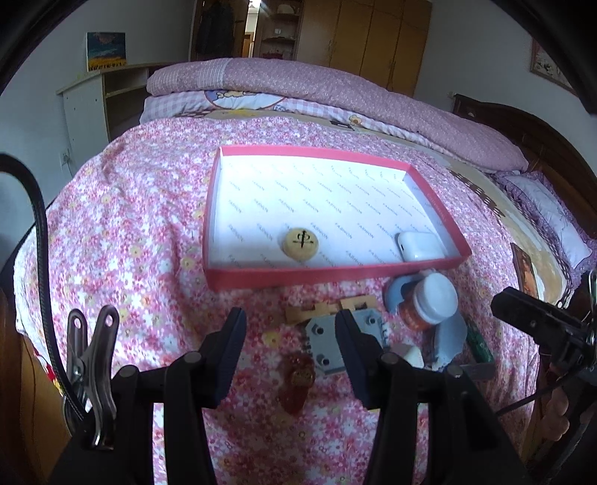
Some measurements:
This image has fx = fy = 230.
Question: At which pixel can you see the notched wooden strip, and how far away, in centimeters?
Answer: (325, 309), 16.8 cm

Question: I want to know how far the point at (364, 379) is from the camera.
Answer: 6.9 cm

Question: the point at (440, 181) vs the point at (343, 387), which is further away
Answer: the point at (440, 181)

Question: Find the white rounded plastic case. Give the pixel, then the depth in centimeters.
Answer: (420, 246), 20.9 cm

